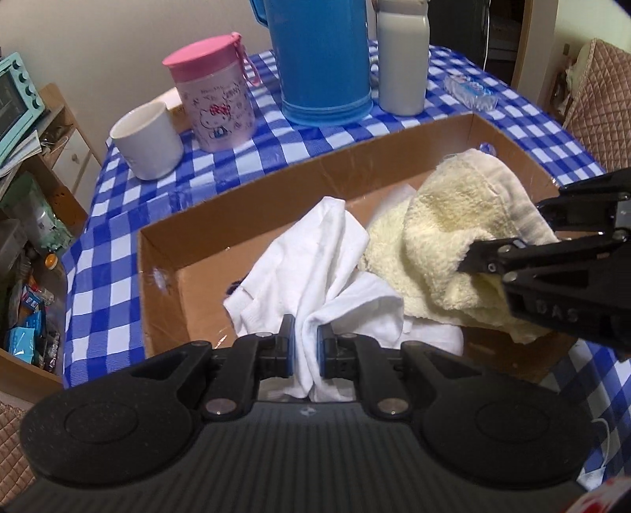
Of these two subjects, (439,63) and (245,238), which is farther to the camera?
(439,63)

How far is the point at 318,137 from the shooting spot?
13.42 inches

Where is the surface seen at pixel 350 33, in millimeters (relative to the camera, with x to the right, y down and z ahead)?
(51, -253, 273)

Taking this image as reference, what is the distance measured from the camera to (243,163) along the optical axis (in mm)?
315

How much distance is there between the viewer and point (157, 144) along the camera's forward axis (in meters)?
0.311

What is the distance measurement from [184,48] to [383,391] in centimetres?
41.1

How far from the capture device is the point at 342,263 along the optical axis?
0.161 m

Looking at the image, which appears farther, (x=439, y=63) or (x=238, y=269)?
(x=439, y=63)

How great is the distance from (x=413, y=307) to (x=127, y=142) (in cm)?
34.2

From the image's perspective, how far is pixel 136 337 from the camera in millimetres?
223

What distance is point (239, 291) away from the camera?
0.165m

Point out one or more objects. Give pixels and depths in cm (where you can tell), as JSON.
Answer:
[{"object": "pale grey insulated bottle", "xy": [402, 58], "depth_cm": 29.6}, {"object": "tall blue plastic thermos jug", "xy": [323, 63], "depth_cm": 29.7}, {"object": "small clear plastic packet", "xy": [472, 92]}, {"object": "plain white ceramic mug", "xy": [148, 140], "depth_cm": 29.8}, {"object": "blue-and-white checked tablecloth", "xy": [252, 165], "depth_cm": 31.5}, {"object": "crumpled white cotton cloth", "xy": [323, 257], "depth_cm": 15.5}]

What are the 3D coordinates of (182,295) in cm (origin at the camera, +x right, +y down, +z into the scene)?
(-10.9, 3.9, 23.7)

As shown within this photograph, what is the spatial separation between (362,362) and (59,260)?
964mm

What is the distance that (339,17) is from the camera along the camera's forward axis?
0.253m

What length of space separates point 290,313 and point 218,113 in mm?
278

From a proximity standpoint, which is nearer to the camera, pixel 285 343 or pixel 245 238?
pixel 285 343

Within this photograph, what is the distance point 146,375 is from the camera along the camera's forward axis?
7.1 centimetres
